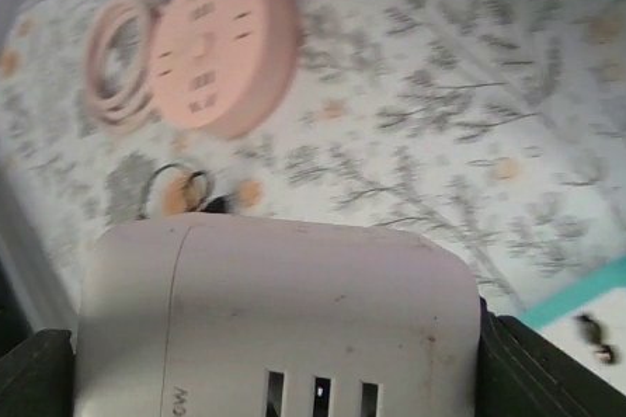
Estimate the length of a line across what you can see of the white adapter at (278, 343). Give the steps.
Real span ≈ 5.6 cm
Edges: (77, 343), (477, 343)
Span in pixels = 477 - 77 = 400 px
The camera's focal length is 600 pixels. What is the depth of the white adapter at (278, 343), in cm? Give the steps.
Distance from the camera = focal length × real span / span in pixels = 600 × 5.6 / 400 = 8.4 cm
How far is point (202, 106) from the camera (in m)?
0.344
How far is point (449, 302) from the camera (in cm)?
8.2
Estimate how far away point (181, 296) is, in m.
0.084
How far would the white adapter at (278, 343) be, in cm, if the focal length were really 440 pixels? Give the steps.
Distance from the camera = focal length × real span / span in pixels = 440 × 5.6 / 400 = 6.2 cm
